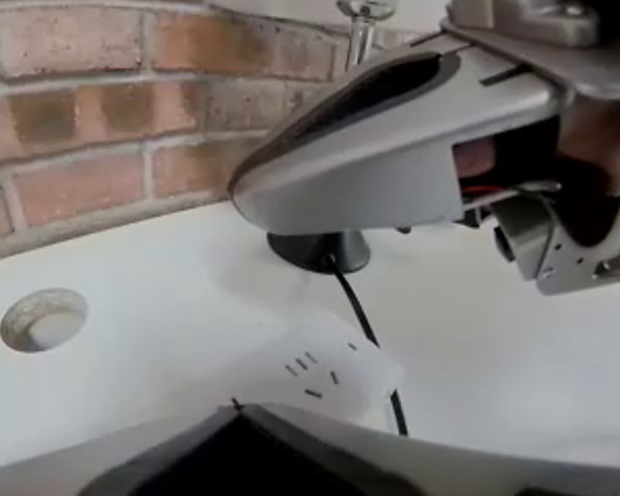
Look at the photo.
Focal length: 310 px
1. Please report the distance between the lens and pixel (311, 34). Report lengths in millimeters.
about 324 mm
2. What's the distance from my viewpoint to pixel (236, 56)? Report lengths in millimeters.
about 268 mm
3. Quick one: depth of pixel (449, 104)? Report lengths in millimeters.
about 73 mm
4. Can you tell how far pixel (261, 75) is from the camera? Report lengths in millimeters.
about 300 mm
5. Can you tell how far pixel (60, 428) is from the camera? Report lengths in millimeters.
about 99 mm
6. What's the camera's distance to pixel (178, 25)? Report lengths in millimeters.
about 210 mm
